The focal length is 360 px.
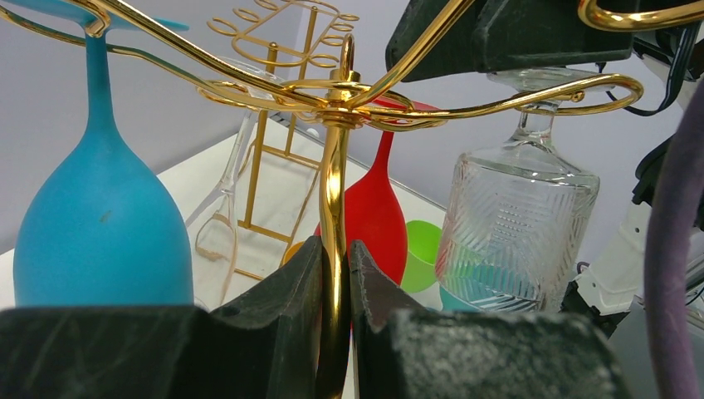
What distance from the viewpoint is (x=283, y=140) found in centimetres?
87.9

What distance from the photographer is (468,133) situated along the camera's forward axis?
2.719 feet

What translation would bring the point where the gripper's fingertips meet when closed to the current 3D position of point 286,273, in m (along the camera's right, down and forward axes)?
(-0.013, 0.003, -0.048)

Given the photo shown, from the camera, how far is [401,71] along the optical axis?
0.130m

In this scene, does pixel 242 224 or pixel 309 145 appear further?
pixel 309 145

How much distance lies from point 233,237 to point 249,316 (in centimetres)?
56.7

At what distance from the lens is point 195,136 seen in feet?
2.367

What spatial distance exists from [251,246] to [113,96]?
0.299 meters

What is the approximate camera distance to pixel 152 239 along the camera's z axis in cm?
16.8

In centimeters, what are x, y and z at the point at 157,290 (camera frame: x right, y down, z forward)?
(-9.3, 4.2, 17.2)

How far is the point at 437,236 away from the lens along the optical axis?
0.521 meters

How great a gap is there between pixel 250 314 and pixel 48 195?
146 mm

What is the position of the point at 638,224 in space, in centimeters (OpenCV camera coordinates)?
(36.4, 2.6, 44.7)

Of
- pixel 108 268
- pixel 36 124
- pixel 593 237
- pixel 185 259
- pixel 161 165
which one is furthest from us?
pixel 593 237

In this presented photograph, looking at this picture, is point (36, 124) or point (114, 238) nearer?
point (114, 238)

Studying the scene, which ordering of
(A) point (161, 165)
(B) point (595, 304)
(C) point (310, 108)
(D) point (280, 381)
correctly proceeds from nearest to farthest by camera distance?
(D) point (280, 381), (C) point (310, 108), (B) point (595, 304), (A) point (161, 165)

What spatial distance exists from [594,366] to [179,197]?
68.9 centimetres

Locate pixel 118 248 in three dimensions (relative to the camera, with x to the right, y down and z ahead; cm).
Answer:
(-10.3, 2.0, 15.8)

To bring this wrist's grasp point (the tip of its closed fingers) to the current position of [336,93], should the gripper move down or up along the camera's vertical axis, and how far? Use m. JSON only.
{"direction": "up", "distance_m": 0.058}

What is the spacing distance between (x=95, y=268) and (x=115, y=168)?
0.151 ft

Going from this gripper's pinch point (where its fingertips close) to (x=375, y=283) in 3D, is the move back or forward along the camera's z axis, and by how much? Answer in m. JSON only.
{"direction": "back", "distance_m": 0.056}

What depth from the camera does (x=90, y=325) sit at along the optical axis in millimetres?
33

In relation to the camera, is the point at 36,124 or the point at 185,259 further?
the point at 36,124

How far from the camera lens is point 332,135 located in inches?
5.22

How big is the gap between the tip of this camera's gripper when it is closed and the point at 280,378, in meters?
0.091

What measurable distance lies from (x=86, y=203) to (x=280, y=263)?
0.447 m

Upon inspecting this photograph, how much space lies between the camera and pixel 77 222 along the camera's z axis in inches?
6.08
